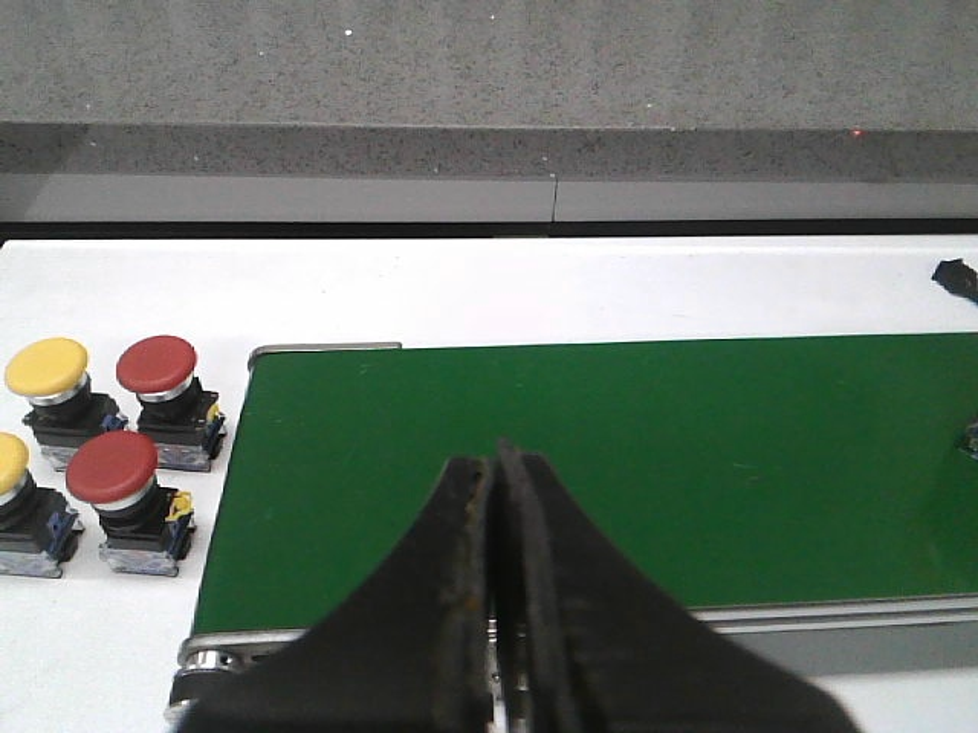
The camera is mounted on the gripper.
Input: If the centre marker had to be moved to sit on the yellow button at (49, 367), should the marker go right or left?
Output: left
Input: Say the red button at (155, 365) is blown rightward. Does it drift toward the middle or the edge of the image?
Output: the middle
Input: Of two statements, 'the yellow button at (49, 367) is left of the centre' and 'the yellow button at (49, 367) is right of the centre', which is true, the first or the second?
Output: the first
